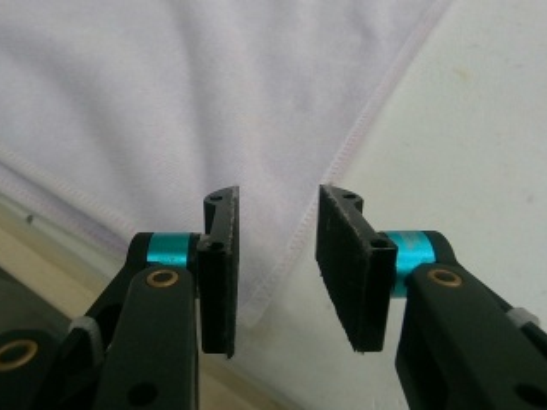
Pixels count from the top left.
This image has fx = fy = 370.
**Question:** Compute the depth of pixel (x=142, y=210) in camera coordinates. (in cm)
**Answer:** 14.9 centimeters

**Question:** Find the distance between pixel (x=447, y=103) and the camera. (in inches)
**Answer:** 7.9 inches

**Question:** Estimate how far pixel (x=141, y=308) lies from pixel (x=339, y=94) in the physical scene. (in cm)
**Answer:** 16.7 centimeters

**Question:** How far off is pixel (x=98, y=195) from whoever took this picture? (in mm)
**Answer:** 151 millimeters

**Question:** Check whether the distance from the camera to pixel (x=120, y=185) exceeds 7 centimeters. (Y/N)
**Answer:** Y

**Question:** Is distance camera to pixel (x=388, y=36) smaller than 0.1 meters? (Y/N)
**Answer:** N

